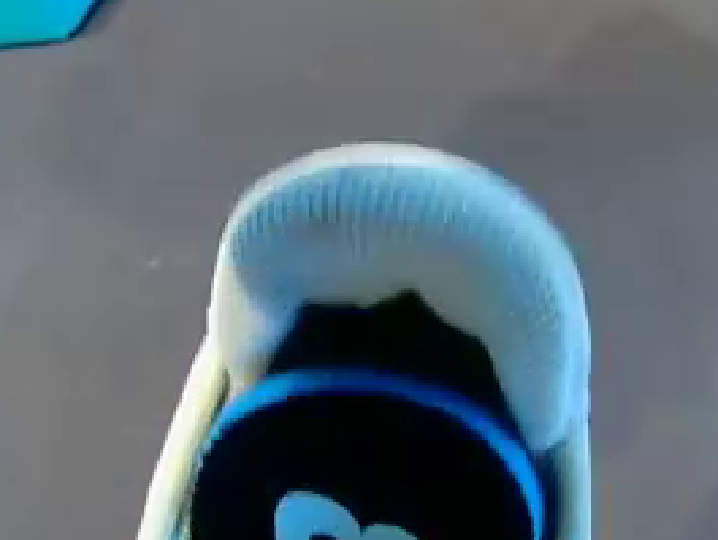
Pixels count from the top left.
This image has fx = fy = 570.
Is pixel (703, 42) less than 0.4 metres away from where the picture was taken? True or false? True
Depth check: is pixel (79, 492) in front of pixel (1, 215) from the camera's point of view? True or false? True
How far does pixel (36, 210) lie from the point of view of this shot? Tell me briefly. Roughly 0.194 metres from the viewpoint.
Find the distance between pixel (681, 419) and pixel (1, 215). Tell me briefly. About 0.259 metres, straight-line.
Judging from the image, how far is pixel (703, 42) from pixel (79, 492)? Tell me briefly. Just about 0.318 metres.
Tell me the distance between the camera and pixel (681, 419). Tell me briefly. 0.162 metres, roughly.
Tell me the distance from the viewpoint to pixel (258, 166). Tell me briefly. 0.195 metres or so.
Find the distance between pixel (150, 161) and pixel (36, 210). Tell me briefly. About 0.049 metres.
